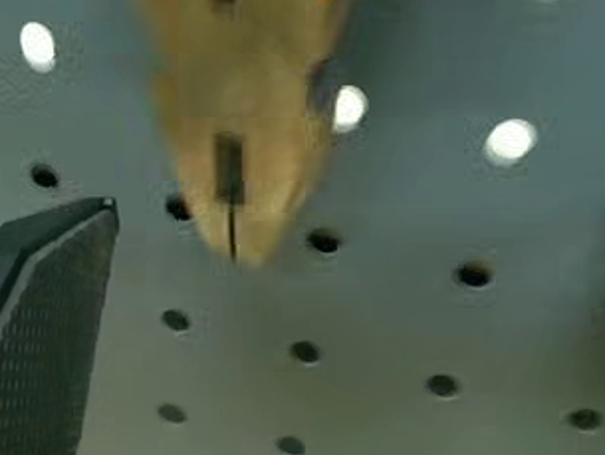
How far is the spot at (526, 144) located from the spot at (498, 52)? I need it in inches. Digits only.
Answer:
0.6
What's the range from the camera to the spot at (526, 144)? I need it in inches. Digits only.
Answer:
4.3
What depth would a depth sensor at the camera report for the spot at (129, 82)? I need it in inches. Digits only.
Answer:
4.6
Is the spot at (455, 332) further away from the camera than the spot at (498, 52)?
Answer:
Yes
Is the spot at (542, 18) out past 2 in from the camera?
Answer:
Yes
The spot at (100, 64) is how far from the camera? I need it in inches. Digits only.
Answer:
4.6
How far is the spot at (20, 243) from me, looking through this camera? I need it in inches. Digits only.
Answer:
3.1
